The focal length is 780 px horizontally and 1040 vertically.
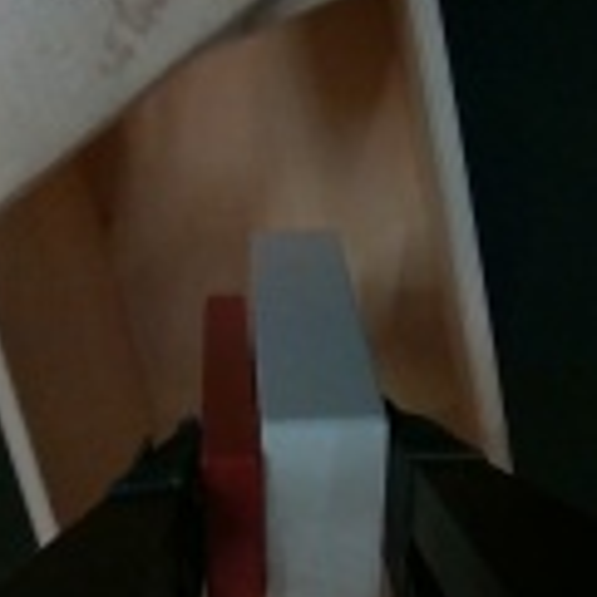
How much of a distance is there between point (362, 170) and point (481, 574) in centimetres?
18.2

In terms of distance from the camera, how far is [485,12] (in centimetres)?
25.8

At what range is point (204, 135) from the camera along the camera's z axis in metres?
0.266

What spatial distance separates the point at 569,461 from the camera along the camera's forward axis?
0.274 meters

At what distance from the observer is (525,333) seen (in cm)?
27.0

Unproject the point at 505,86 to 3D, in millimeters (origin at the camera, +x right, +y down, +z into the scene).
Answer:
(67, -52, 260)

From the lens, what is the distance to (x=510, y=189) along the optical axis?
264mm

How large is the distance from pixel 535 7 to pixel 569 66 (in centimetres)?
1.8

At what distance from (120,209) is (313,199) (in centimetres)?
6.8

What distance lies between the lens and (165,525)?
0.330ft

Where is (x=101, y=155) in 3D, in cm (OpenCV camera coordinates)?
(-6.9, -3.7, 27.0)

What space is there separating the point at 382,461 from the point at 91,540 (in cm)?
4.8

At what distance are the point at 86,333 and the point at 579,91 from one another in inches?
6.68

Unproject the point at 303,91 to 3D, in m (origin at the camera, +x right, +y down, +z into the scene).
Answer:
(0.001, -0.051, 0.262)

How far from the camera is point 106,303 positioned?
265 millimetres

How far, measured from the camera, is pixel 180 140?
0.875ft

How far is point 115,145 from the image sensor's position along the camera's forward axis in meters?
0.269

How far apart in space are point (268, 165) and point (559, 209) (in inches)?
3.83
